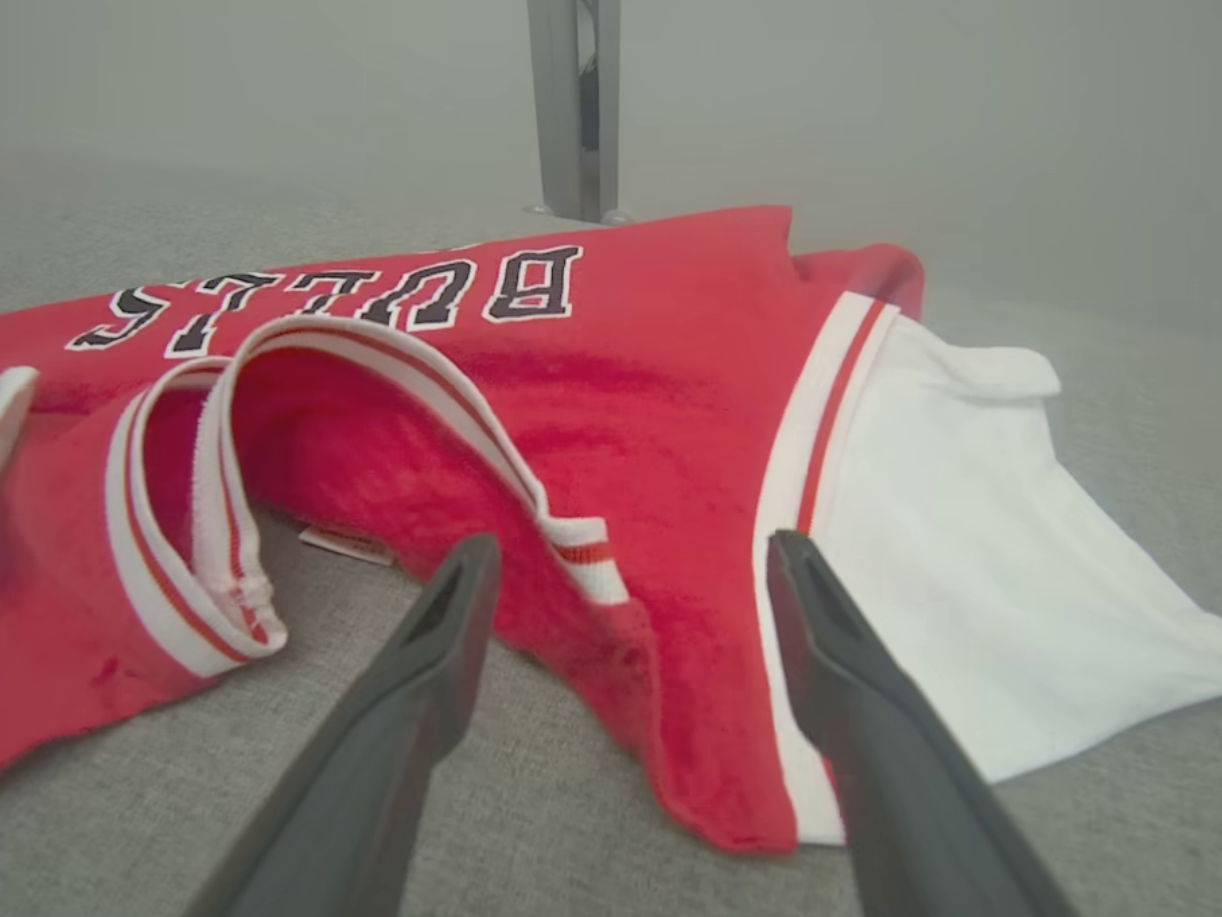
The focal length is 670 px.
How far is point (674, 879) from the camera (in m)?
0.12
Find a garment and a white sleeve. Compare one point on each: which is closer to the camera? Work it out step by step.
Garment: pixel (586, 391), depth ≈ 17.4 cm
White sleeve: pixel (1028, 613), depth ≈ 15.3 cm
Comparison: 15.3 < 17.4
Closer: white sleeve
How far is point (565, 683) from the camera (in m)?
0.14
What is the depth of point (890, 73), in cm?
46.1
